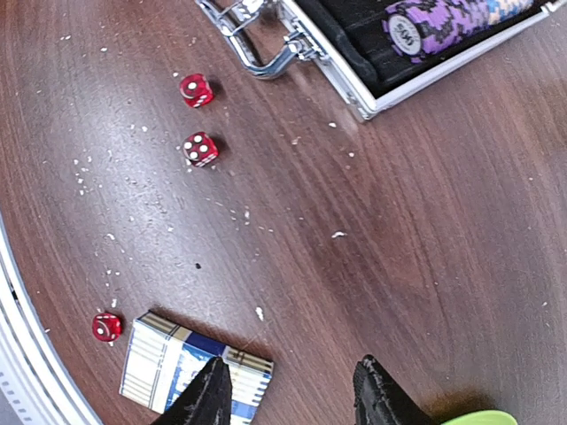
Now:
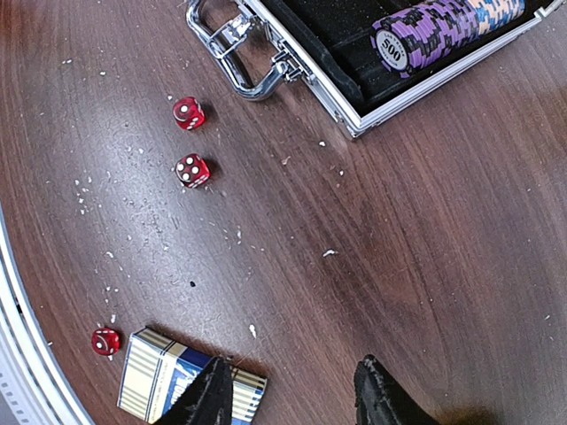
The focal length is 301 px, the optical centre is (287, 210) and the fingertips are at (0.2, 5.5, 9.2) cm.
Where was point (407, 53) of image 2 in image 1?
[421, 39]
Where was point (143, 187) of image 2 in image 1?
[147, 166]
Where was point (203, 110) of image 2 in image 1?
[211, 87]
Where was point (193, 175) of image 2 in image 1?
[201, 153]
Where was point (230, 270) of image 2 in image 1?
[238, 252]
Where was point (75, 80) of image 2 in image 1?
[74, 56]
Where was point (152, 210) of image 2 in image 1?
[156, 190]
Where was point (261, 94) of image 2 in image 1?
[272, 73]
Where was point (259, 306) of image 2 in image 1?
[266, 289]
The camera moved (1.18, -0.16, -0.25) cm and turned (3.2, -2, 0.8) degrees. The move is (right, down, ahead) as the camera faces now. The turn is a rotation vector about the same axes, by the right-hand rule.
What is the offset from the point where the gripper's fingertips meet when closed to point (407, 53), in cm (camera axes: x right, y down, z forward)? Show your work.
Same point in image 1: (421, 39)
Lens distortion: too large to triangulate
Estimated depth ≈ 14.5 cm
Right of the camera ≈ 6.8 cm
Down from the camera ≈ -8.9 cm
Offset = (right, down, depth) − fingertips = (6.8, -8.9, 14.5) − (0.2, 5.5, 9.2) = (6.6, -14.4, 5.3) cm
Would the fingertips close on that exact spot? no
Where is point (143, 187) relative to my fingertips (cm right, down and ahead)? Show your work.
Same point in image 1: (147, 166)
Lens distortion: noticeable, but triangulation still works here
Without the rotation = (147, 166) rotated by (-3.2, 2, -0.8) degrees = (160, 185)
Shift in x = 160 − 143 = 17 px
Pixels from centre = 160 − 287 = -127 px
Depth = (focal length × move right − pixels from centre × move ahead) ÷ shift = (301 × 1.18 − (-127) × (-0.25)) ÷ 17 = (355.18 − 31.75) ÷ 17 = 323.43 ÷ 17 = 19.0 cm
Right of the camera ≈ -9.9 cm
Down from the camera ≈ -1.6 cm
Offset = (right, down, depth) − fingertips = (-9.9, -1.6, 19.0) − (0.2, 5.5, 9.2) = (-10.1, -7.1, 9.8) cm
Would the fingertips close on that exact spot? no
